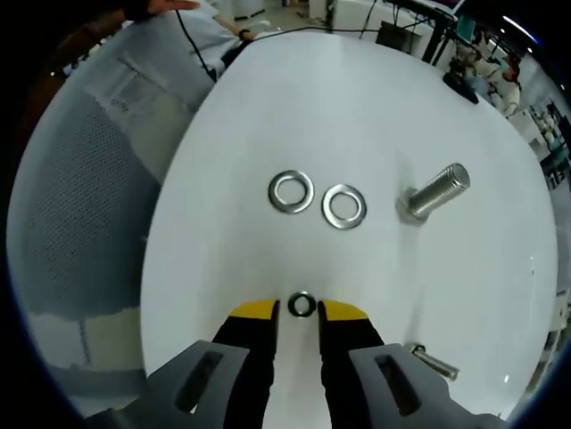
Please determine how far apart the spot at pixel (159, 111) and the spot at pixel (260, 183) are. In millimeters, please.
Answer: About 188 millimeters.
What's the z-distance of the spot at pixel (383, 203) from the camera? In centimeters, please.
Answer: About 13.8 centimeters.
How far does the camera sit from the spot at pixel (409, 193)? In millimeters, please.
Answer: About 141 millimeters.
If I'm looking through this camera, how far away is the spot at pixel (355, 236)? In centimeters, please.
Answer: About 13.1 centimeters.
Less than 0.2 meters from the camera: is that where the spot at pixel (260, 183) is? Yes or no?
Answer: Yes.
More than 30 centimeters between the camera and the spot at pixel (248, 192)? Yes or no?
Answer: No.
